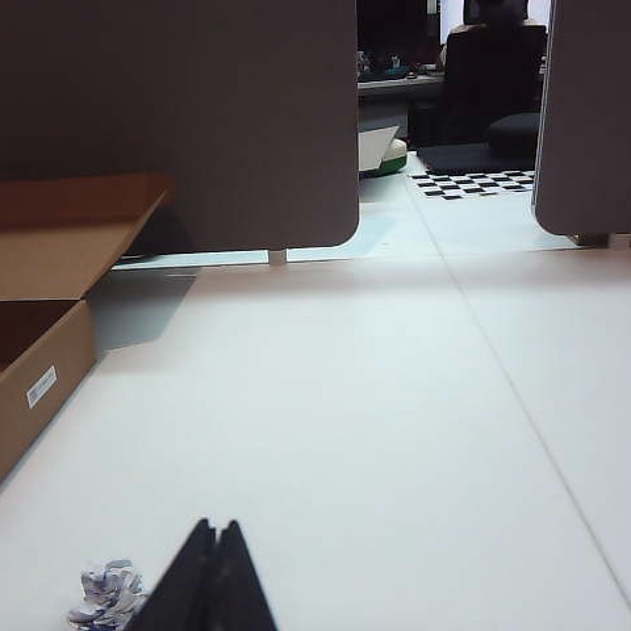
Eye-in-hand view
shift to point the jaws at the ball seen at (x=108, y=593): left 0.08 m / down 0.19 m
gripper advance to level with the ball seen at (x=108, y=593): 0.11 m
